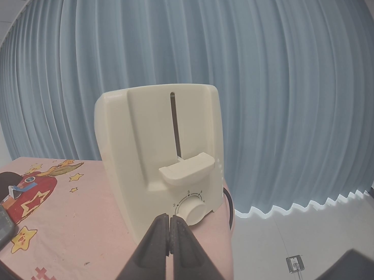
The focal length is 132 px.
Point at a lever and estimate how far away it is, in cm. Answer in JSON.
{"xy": [186, 169], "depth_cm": 10.7}
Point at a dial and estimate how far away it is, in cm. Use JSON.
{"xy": [192, 210], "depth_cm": 12.0}
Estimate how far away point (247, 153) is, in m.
0.79
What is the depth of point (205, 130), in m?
0.12
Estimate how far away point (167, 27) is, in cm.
61.3
